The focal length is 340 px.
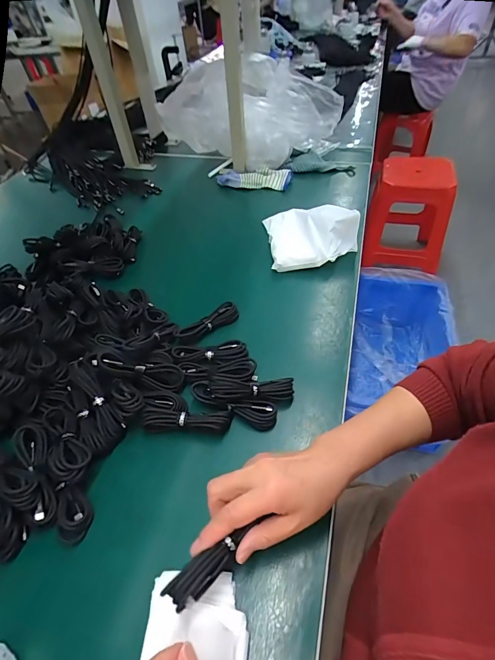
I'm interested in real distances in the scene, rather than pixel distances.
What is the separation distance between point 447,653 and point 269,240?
0.61 metres

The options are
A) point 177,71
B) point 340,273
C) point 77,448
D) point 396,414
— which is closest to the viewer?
point 396,414

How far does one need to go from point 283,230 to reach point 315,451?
1.494 ft

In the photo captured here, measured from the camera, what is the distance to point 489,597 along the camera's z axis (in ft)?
0.58

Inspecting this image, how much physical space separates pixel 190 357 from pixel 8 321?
0.24 metres

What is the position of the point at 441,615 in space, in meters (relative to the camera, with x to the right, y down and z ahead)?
(0.107, 0.158, 0.190)

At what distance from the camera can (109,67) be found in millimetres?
804

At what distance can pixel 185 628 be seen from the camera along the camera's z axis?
275 mm

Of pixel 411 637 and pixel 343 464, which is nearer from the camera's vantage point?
pixel 411 637

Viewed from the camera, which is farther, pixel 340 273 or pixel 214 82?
pixel 214 82

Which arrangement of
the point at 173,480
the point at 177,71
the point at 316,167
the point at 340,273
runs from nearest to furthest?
the point at 173,480 → the point at 340,273 → the point at 316,167 → the point at 177,71

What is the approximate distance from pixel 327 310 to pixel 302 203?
0.41 m

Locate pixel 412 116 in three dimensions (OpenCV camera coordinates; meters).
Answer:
(0.945, -1.216, 1.951)

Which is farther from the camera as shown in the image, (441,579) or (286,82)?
(286,82)

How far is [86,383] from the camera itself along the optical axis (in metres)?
0.43

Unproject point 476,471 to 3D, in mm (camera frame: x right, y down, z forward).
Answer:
(150, 93, 223)

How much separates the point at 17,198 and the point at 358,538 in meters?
1.11

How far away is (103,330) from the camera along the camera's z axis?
53.9cm

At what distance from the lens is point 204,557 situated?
11.00 inches

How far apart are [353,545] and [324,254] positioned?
1.461 ft

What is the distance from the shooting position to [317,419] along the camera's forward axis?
1.428 ft

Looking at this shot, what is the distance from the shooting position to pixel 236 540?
290 millimetres

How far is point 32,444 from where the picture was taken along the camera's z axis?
40.8 cm
